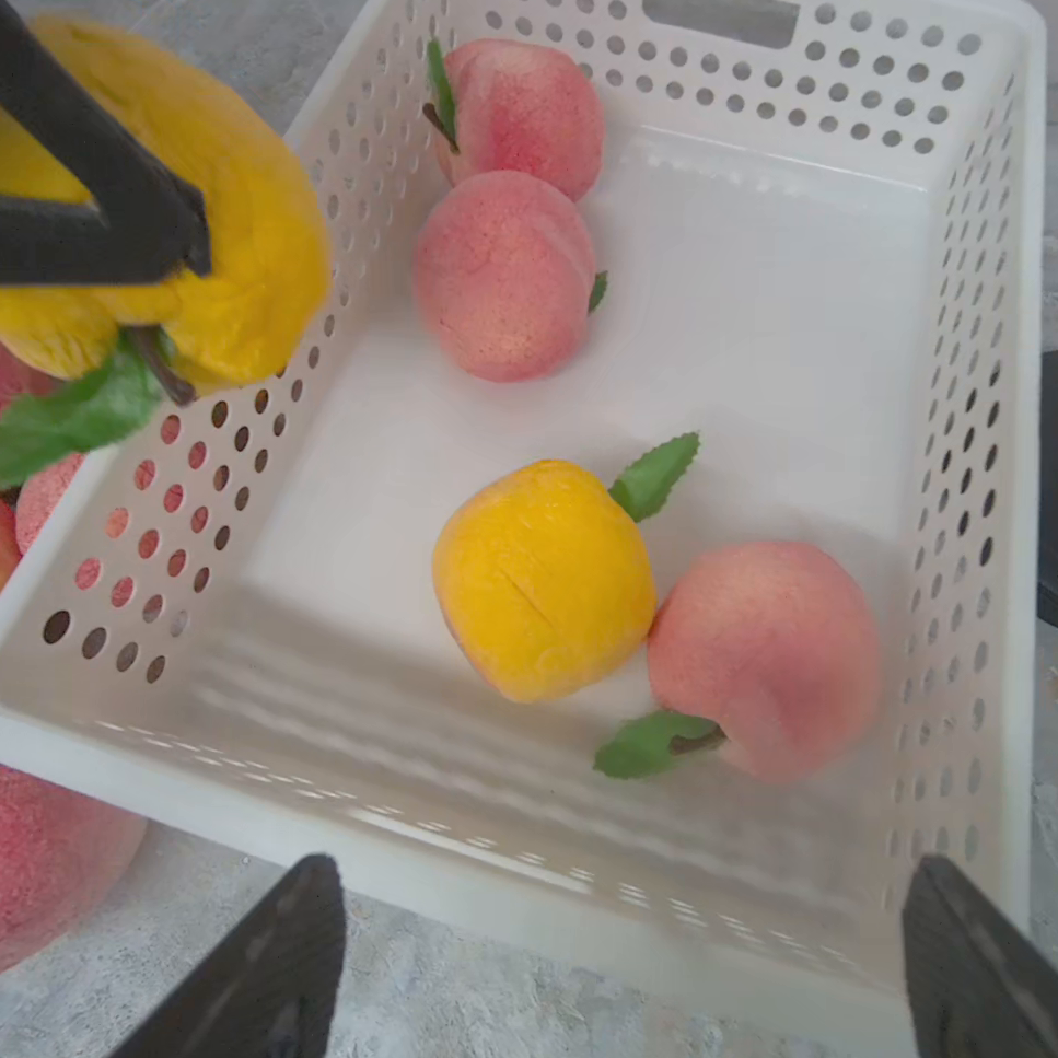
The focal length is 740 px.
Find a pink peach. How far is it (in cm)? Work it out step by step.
Pixel: (763, 635)
Edges: (716, 721), (843, 569)
Span in the image = √((843 - 716)² + (721 - 569)²) = 198 px
True span ≈ 5.6 cm
Distance = focal length × true span / span in the image = 740 × 5.6 / 198 = 20.9 cm
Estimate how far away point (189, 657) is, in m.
0.25
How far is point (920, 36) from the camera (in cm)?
29.6
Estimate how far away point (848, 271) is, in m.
0.34
